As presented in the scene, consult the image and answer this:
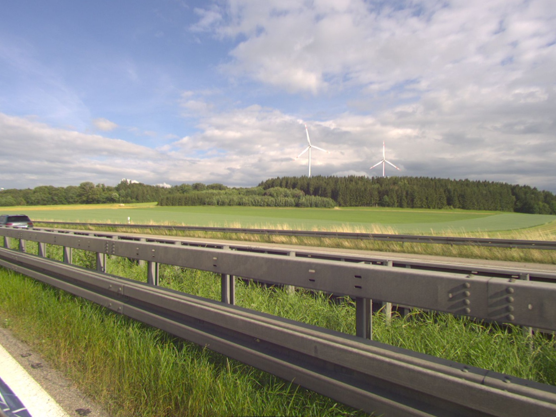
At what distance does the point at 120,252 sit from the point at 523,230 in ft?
54.3

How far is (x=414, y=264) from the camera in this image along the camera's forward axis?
11340mm

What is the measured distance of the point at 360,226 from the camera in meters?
17.8

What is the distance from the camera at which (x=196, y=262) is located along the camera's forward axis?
39.2 ft

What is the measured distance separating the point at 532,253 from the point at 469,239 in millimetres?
1990

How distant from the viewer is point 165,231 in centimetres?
2737

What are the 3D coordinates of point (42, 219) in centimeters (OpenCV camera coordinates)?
(-1495, 70, 2144)

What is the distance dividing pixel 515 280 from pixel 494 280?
49 centimetres

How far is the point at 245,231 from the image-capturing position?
863 inches

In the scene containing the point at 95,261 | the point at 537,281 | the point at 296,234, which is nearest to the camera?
the point at 95,261

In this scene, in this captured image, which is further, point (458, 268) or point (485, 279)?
point (458, 268)

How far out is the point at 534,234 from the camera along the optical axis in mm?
13316

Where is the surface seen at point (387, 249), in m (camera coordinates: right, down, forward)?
(4.89, 1.77, 15.71)

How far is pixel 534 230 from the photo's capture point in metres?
13.3

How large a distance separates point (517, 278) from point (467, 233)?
5361mm

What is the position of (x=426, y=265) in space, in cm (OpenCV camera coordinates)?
(466, 174, 1109)

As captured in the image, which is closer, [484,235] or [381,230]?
[484,235]

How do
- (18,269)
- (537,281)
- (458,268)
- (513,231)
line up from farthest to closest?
1. (513,231)
2. (458,268)
3. (537,281)
4. (18,269)

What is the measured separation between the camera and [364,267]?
35.5 feet

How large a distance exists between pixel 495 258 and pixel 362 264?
5.49 metres

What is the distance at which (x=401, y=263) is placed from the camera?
11475mm

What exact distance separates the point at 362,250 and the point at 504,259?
5.46 metres
